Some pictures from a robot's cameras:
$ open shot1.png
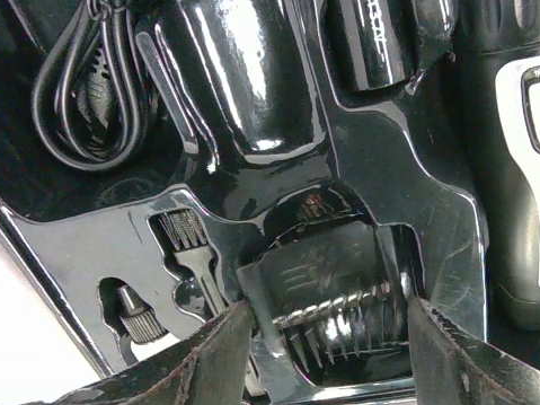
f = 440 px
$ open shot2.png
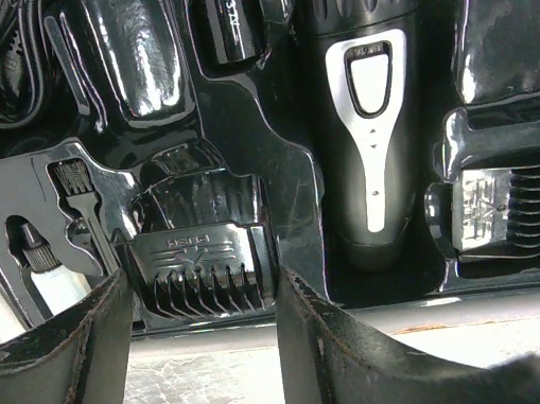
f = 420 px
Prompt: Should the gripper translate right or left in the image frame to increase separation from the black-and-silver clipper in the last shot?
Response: left

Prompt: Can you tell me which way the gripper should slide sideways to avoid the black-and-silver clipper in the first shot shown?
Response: left

